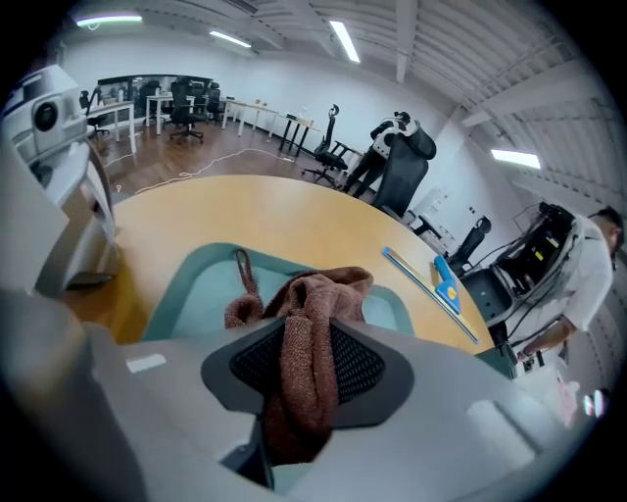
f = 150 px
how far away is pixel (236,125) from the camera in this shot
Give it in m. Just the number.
3.62
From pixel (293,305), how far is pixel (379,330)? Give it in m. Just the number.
0.06
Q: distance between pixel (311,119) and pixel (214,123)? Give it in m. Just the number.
2.85
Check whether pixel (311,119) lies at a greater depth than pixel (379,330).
yes
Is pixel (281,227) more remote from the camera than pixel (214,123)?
no
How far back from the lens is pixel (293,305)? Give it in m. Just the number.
0.11
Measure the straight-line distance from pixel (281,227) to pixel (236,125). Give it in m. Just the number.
5.59
